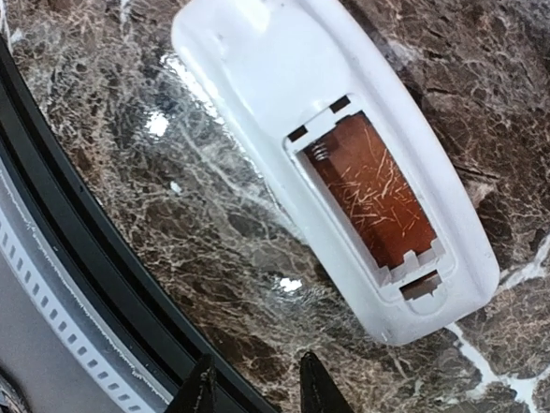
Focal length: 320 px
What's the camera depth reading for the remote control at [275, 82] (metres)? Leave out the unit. 0.079
